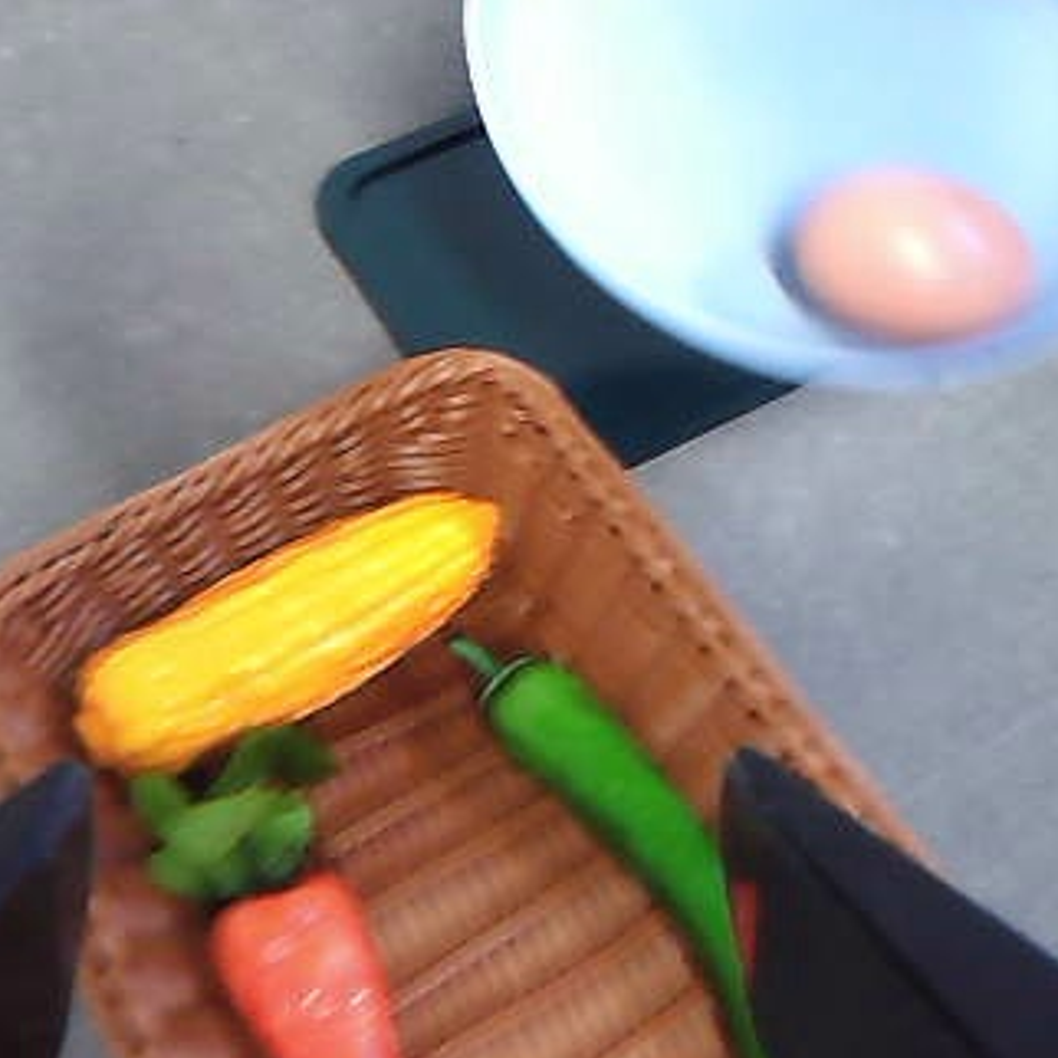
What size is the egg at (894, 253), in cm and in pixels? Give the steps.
True size ≈ 7.1 cm
Endpoints: (790, 253), (1033, 253)
Size in pixels = 1033 − 790 = 243 px
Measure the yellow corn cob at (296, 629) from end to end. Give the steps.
True size ≈ 13.8 cm
Endpoints: (88, 742), (498, 521)
Size in pixels = √((498 − 88)² + (742 − 521)²) = 466 px
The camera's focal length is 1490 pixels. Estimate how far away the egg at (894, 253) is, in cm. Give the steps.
Depth = focal length × true size ÷ size in pixels = 1490 × 7.1 ÷ 243 = 43.5 cm
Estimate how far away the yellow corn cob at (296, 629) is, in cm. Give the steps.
Depth = focal length × true size ÷ size in pixels = 1490 × 13.8 ÷ 466 = 44.1 cm
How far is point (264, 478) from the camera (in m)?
0.458
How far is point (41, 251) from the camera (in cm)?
58.3
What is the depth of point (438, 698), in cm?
46.5
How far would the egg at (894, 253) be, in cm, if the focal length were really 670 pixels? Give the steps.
Depth = focal length × true size ÷ size in pixels = 670 × 7.1 ÷ 243 = 19.6 cm
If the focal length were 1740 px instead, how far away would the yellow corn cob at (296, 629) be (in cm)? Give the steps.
Depth = focal length × true size ÷ size in pixels = 1740 × 13.8 ÷ 466 = 51.5 cm
